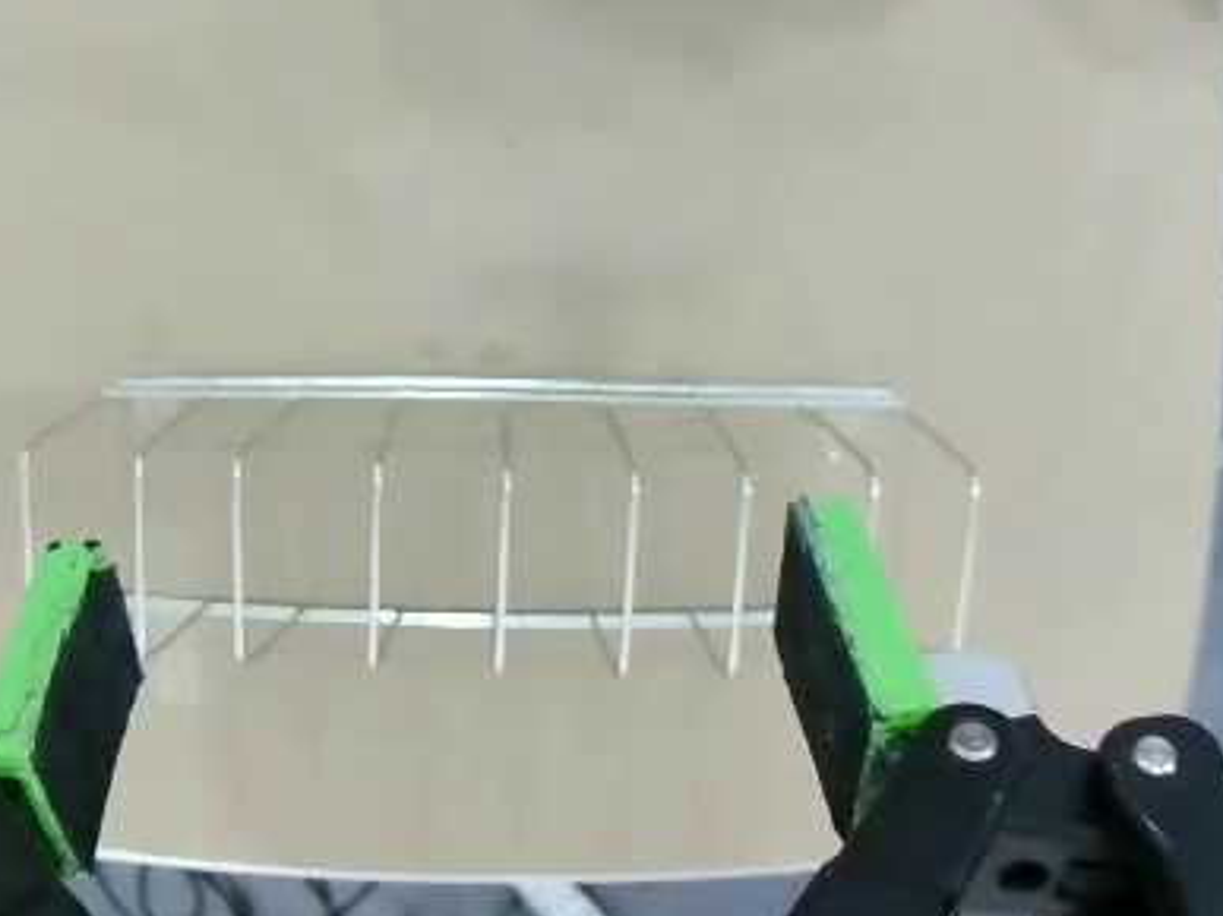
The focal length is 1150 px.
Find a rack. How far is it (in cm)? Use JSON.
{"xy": [576, 497], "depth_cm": 42.9}
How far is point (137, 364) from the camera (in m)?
0.43
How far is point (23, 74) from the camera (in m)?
0.43
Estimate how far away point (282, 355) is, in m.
0.43
